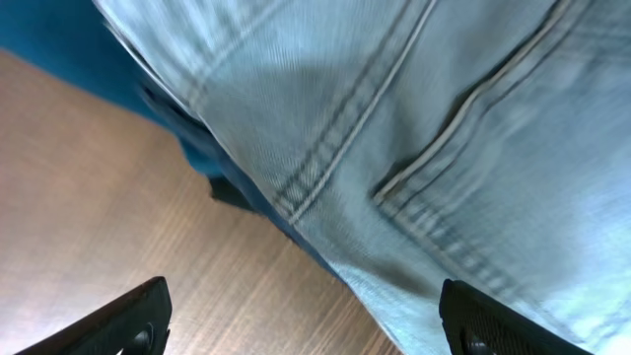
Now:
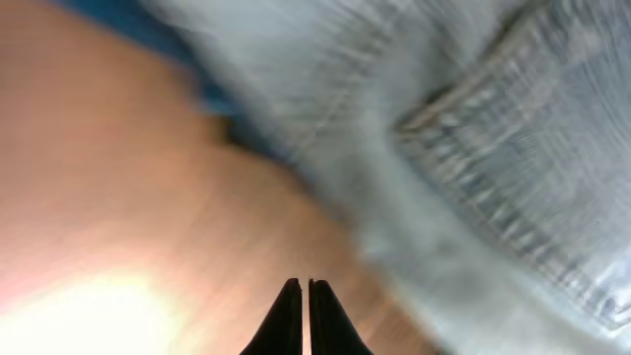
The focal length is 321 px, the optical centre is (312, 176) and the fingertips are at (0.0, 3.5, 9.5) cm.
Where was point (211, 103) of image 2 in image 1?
[207, 163]
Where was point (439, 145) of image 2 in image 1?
[410, 205]
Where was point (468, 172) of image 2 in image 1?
[439, 226]
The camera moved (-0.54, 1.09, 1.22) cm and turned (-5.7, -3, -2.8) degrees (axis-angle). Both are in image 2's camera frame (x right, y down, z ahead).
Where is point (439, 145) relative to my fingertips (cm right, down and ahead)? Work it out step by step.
Match in image 1: (410, 205)
Lens distortion: small
Corrected for the turn = (410, 205) rotated by (5.7, 3, 2.8) degrees = (427, 178)
Disparity in y = 178 - 145 = 33 px
Pixels from centre = 178 - 176 = 2 px
Depth = (focal length · move down - pixels from centre · move ahead) / disparity = (321 · 1.09 - 2 · 1.22) / 33 = (349.89 - 2.44) / 33 = 347.45 / 33 = 10.5 cm
Right of the camera = (x - centre x) · depth / focal length = (439 - 312) · 10.5 / 321 = 4.2 cm
Down from the camera = (y - centre y) · depth / focal length = (145 - 176) · 10.5 / 321 = -1.0 cm
Offset = (right, down, depth) - fingertips = (4.2, -1.0, 10.5) - (0.0, 3.5, 9.5) = (4.2, -4.5, 1.0) cm
Would the fingertips close on that exact spot? no
